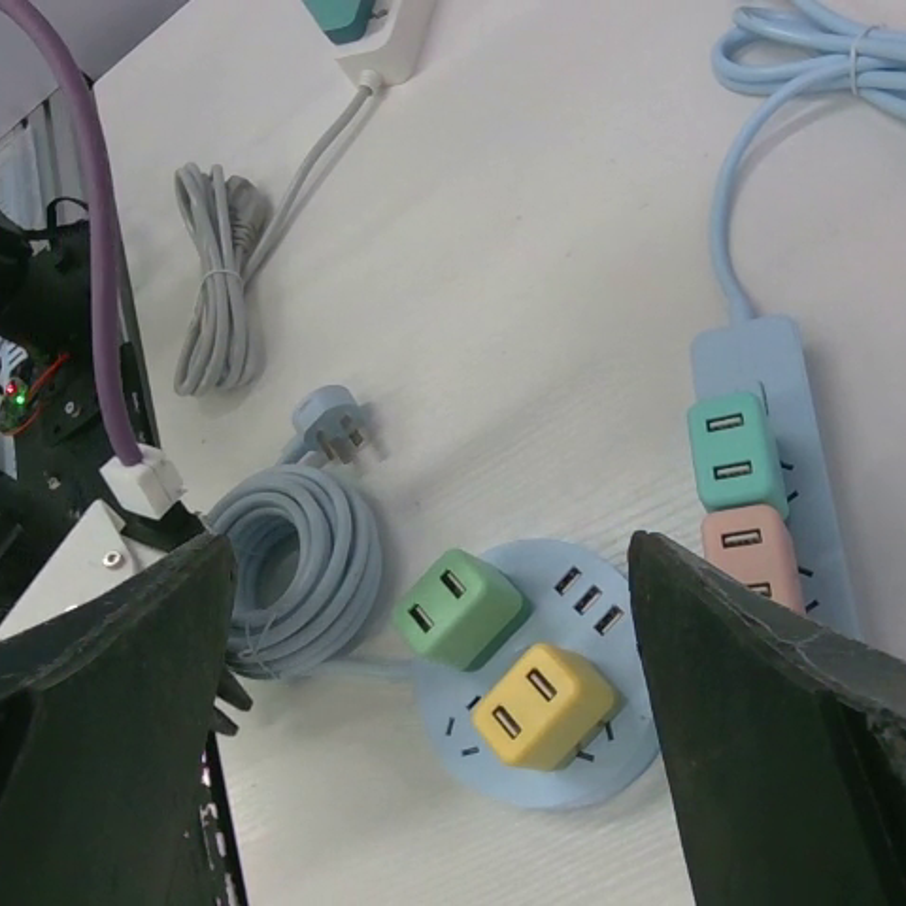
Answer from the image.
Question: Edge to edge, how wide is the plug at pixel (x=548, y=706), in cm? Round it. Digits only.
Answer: 4

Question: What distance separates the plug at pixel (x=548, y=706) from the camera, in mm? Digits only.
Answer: 274

